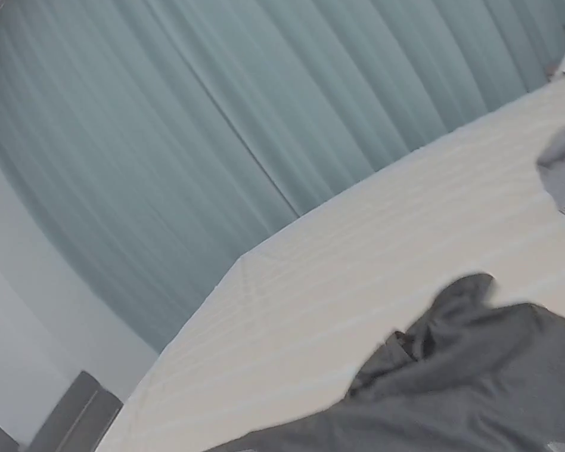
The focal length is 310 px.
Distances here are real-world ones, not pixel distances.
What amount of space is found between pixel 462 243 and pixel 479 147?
0.409m

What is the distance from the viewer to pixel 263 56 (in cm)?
138.3

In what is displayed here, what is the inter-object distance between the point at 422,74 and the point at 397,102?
16.2cm

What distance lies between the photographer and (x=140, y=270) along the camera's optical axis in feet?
6.886

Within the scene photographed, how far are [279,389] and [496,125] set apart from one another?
0.811 metres

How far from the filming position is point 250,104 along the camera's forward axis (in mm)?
1472

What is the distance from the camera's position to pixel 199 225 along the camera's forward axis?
1814 millimetres

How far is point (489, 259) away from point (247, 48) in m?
1.446

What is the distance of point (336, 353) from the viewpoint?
315 mm

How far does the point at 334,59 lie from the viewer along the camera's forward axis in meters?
1.299

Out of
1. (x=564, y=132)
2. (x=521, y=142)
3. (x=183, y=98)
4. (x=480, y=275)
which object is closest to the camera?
(x=480, y=275)

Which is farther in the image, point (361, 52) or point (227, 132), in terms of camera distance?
point (227, 132)

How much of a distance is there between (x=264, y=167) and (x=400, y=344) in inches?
54.62

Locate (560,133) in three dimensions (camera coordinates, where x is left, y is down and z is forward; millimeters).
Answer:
(-318, -135, 277)

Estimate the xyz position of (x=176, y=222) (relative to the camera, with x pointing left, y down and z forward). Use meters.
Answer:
(0.607, -0.035, 1.856)

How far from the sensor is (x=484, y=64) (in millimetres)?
1108

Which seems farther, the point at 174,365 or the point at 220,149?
the point at 220,149

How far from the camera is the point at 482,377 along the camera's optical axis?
14.4cm

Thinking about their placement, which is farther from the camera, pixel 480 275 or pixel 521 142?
pixel 521 142

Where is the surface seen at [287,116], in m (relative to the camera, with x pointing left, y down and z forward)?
(-0.006, -0.492, 1.441)

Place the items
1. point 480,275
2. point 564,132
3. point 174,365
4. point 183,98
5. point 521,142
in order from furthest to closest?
1. point 183,98
2. point 174,365
3. point 521,142
4. point 564,132
5. point 480,275

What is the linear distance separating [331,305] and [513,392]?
12.00 inches

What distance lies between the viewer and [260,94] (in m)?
1.446
